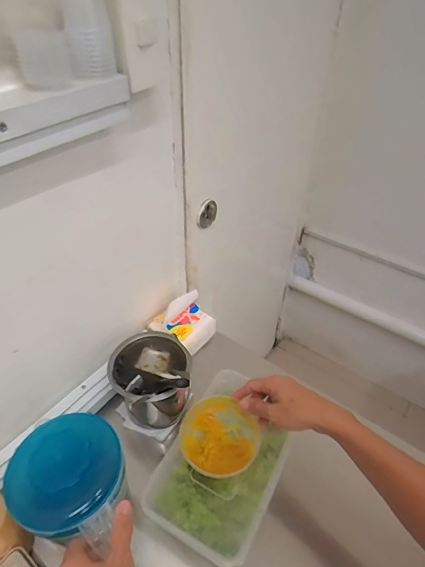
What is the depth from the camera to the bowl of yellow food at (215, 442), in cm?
55.0
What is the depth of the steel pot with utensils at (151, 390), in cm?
64.5
